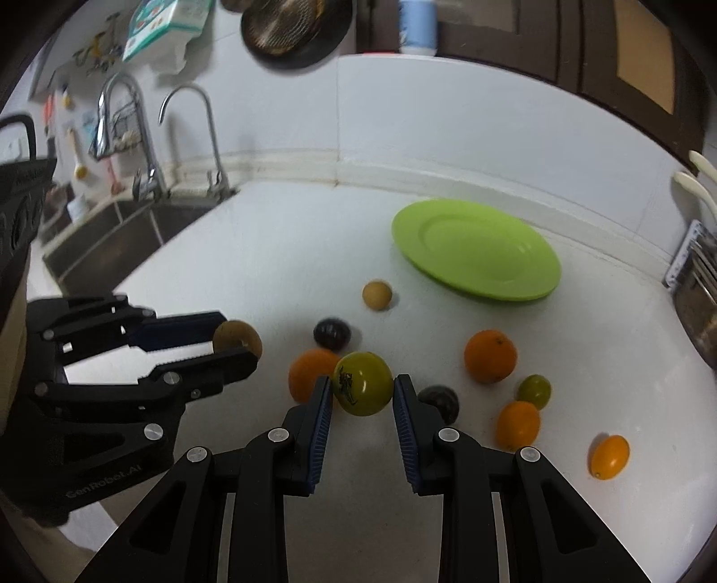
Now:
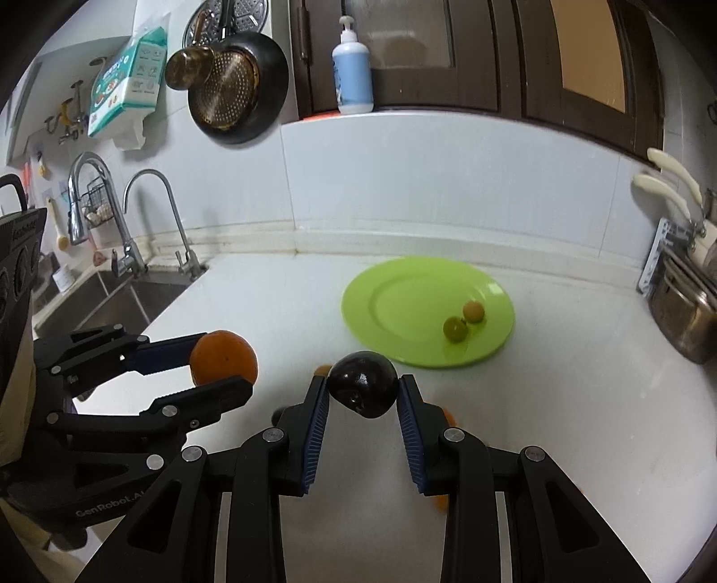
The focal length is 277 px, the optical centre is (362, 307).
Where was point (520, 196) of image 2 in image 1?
[569, 164]
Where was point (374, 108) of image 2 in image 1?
[437, 54]
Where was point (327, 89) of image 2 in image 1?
[389, 31]
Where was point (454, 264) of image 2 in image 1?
[500, 214]
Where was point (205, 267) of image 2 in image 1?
[235, 191]
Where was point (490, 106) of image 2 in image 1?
[548, 76]
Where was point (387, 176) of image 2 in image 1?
[443, 119]
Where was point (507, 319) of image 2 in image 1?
[553, 272]
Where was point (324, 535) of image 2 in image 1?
[367, 473]
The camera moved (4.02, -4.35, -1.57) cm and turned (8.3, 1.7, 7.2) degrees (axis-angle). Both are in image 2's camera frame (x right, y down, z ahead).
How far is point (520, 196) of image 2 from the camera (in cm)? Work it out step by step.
Same point in image 1: (569, 164)
Lens distortion: too large to triangulate
Estimated depth ≈ 35.8 cm
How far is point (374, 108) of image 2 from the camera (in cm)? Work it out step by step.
Same point in image 1: (437, 54)
Lens distortion: too large to triangulate
Estimated depth ≈ 37.8 cm
